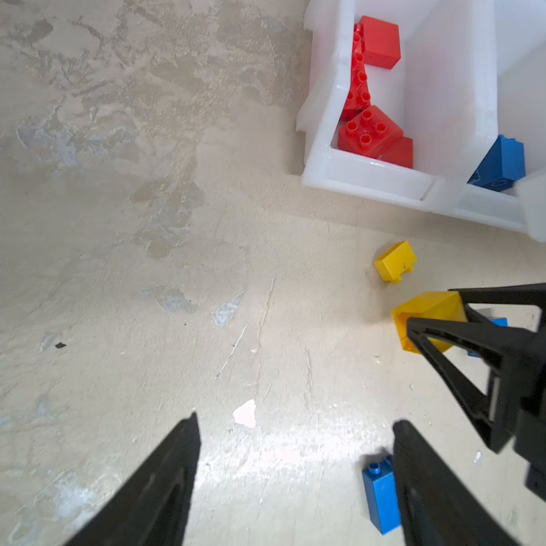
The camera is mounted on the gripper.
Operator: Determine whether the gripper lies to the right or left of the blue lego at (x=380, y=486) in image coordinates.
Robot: left
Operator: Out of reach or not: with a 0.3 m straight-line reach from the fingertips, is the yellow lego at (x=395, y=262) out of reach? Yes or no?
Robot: no
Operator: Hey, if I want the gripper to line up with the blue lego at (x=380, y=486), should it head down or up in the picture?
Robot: down
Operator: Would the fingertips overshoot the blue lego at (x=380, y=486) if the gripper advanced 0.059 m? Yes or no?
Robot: no
